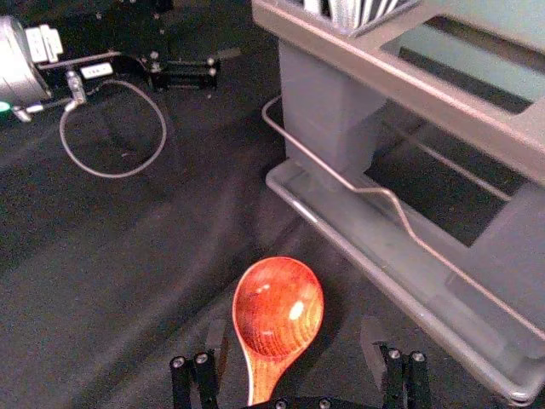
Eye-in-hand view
Measured from the camera, the spot at pixel (187, 98) is 392 millimetres away.
Seen from the camera, the spot at pixel (501, 169) lies at a depth of 307 millimetres.
The distance separating the spot at pixel (266, 88) and the spot at pixel (95, 334) is roughly 303 millimetres.
The depth at the spot at pixel (95, 334) is 248 millimetres.
The spot at pixel (266, 88) is at a depth of 394 millimetres.
The distance between the lens and the spot at pixel (231, 351) is 236 millimetres.
The distance separating the spot at pixel (429, 180) and the spot at pixel (187, 98) is roughly 277 millimetres.
Along the camera's viewing axis, the spot at pixel (111, 288) is 268 millimetres out.
